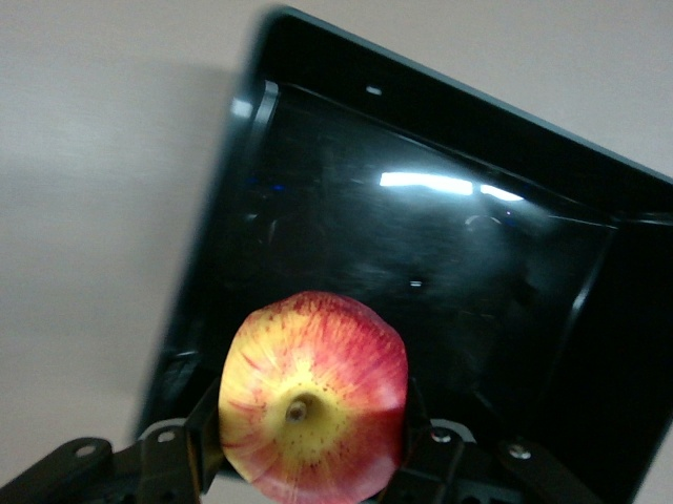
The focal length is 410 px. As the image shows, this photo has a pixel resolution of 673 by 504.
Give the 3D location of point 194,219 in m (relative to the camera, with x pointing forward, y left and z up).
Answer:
(0.294, 0.105, 0.026)

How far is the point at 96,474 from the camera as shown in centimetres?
10.2

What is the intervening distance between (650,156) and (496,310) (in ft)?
0.596

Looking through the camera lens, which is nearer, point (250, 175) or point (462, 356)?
point (250, 175)

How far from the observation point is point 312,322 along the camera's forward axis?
0.136m

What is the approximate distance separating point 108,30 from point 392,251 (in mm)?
247

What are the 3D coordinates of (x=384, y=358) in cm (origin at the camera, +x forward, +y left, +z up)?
(13.4, -1.5, -3.4)

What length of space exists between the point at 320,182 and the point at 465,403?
8.98 inches

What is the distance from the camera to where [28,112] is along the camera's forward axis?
0.266 m

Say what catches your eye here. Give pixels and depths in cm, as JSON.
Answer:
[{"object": "box floor", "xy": [422, 242], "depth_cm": 32.2}, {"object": "apple", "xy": [311, 399], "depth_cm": 13.2}]

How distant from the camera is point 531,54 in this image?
0.308 metres

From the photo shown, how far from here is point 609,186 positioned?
0.902ft

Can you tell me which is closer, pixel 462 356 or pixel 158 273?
pixel 158 273

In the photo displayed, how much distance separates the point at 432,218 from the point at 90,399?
0.297 meters

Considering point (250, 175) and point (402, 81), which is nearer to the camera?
point (402, 81)

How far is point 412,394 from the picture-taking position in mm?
142

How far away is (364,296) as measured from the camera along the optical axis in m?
0.322

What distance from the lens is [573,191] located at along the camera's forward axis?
0.315 meters
